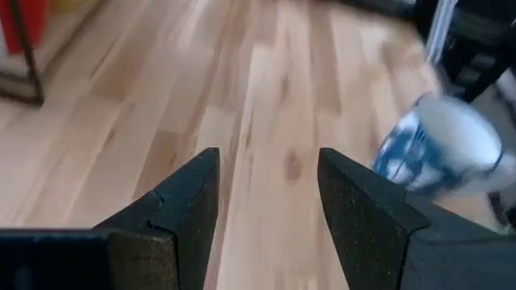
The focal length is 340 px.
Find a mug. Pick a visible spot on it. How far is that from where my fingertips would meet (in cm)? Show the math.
Where the fingertips would meet: pixel (274, 163), depth ≈ 11.0 cm
Mug: pixel (443, 155), depth ≈ 28.9 cm
Forward = object depth − fingertip depth = 28.9 − 11.0 = 17.9 cm
Right of the fingertips ≈ 16.3 cm
Down from the fingertips ≈ 2.5 cm
Straight-line distance = √(forward² + right² + down²) = √(17.9² + 16.3² + 2.5²) = 24.3 cm
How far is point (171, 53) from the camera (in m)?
0.442
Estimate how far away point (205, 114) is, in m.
0.388
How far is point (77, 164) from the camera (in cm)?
30.9
